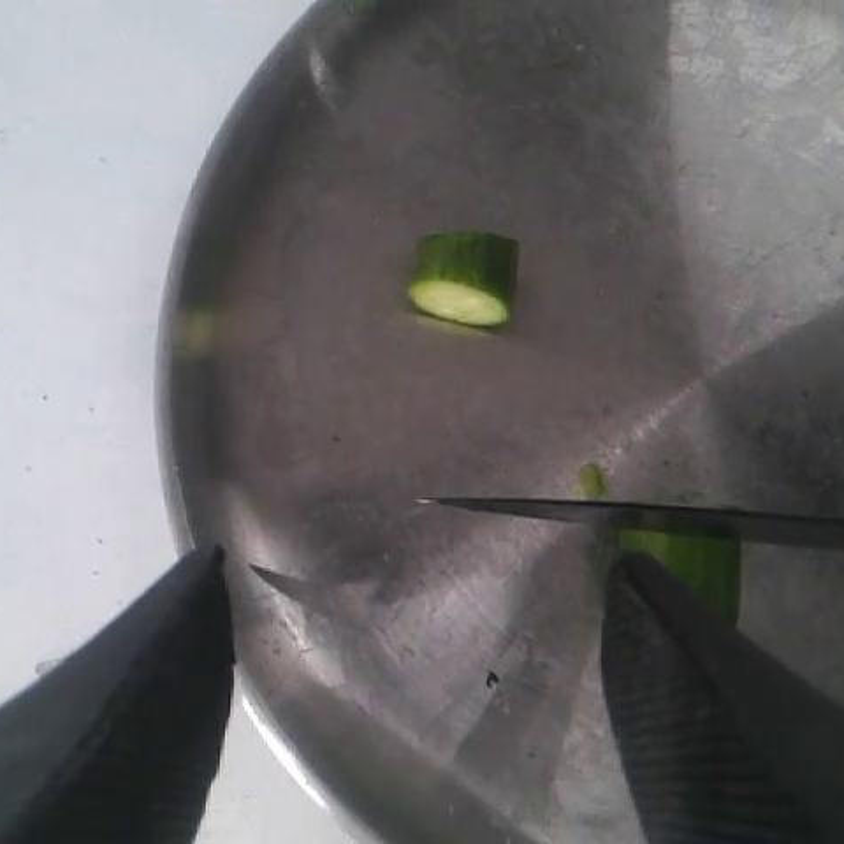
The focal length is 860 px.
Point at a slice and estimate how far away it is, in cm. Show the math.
Position in the image: (465, 280)
Endpoints: (413, 269), (514, 285)
Apparent size = sqrt((514 - 413)**2 + (285 - 269)**2) = 102 px
True size ~ 2.1 cm
Distance = focal length * true size / apparent size = 860 * 2.1 / 102 = 17.7 cm
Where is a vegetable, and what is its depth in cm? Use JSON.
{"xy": [702, 567], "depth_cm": 17.0}
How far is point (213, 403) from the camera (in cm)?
19.0
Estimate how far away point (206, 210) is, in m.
0.195
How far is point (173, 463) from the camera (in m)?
0.186
